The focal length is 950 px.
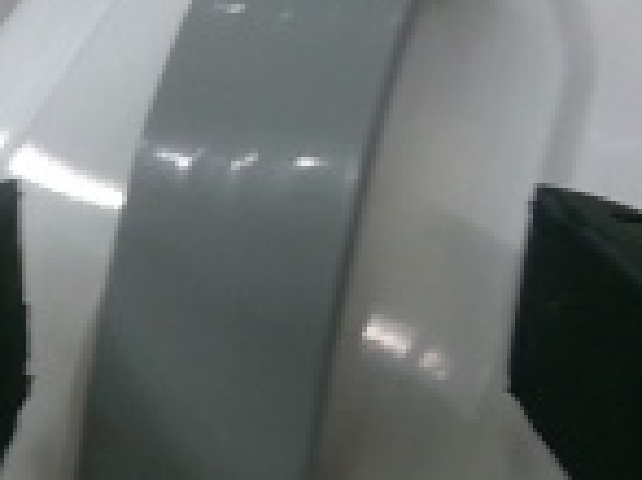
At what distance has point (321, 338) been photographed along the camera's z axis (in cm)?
9.7

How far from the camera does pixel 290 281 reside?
3.85 inches

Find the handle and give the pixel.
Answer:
(281, 194)

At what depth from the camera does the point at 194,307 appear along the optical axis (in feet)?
0.33

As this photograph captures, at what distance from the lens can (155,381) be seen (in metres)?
0.10

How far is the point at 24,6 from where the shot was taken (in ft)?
0.61

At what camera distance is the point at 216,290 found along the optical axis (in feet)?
0.33
